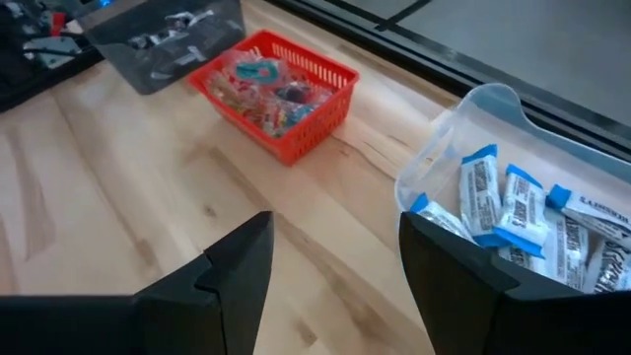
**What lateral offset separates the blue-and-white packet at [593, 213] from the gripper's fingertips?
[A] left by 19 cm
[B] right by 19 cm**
[B] right by 19 cm

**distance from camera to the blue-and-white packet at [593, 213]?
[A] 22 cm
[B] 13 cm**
[A] 22 cm

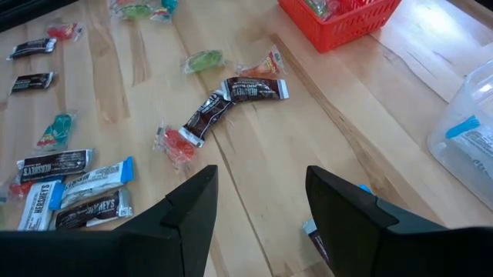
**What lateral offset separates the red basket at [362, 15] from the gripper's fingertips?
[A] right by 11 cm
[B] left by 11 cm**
[A] right by 11 cm

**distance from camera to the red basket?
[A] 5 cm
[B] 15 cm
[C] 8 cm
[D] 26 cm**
[D] 26 cm

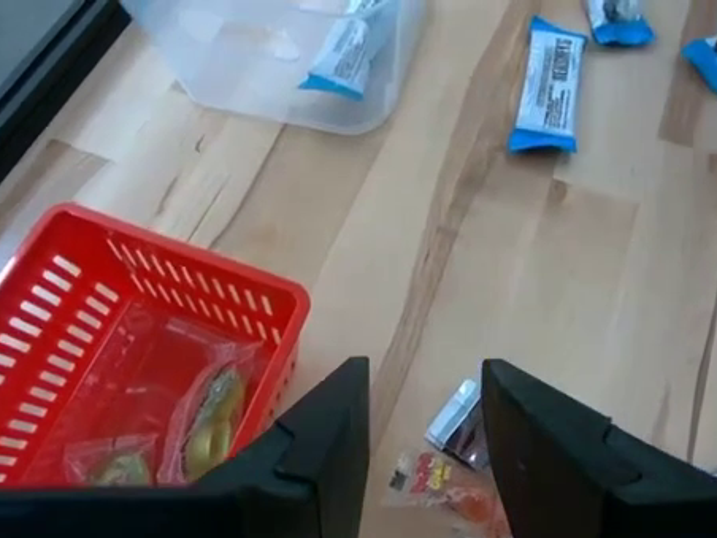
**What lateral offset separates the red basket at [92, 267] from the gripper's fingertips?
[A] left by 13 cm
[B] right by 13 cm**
[A] left by 13 cm

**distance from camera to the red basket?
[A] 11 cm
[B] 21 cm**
[B] 21 cm

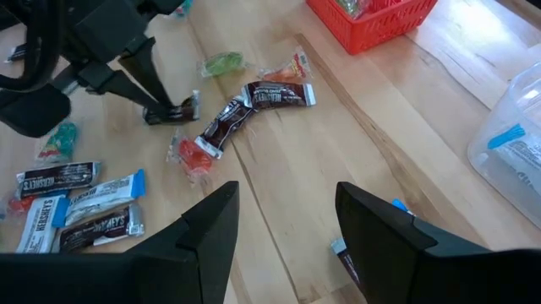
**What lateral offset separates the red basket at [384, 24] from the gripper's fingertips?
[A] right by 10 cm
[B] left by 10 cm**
[A] right by 10 cm

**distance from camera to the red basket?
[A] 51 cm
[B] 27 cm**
[B] 27 cm

